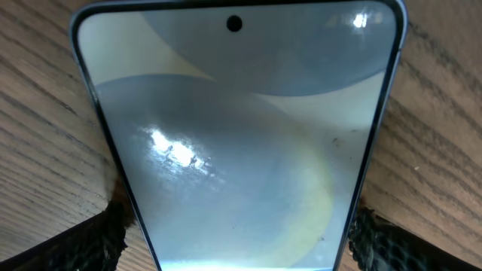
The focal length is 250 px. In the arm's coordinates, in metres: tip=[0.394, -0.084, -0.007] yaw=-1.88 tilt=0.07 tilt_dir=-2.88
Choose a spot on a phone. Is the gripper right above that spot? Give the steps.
Phone: at (238, 85)
Where the gripper would land: (239, 222)
Offset right in the picture ≈ 0.000 m
Offset up in the picture ≈ 0.056 m
Picture right, in the arm's axes = (cos(yaw), sin(yaw)) = (cos(-1.88), sin(-1.88)) = (-0.304, -0.953)
Picture up, in the arm's axes = (-sin(yaw), cos(yaw)) = (0.953, -0.304)
Move = offset right × picture right + offset up × picture up = 0.000 × (-0.304, -0.953) + 0.056 × (0.953, -0.304) = (0.053, -0.017) m
Goal = tip + move = (0.394, -0.084) + (0.053, -0.017) = (0.447, -0.101) m
Distance to move = √(0.053² + (-0.017)²) = 0.056 m
Lined up (within 0.02 m)? 0.056 ≥ 0.02, so no
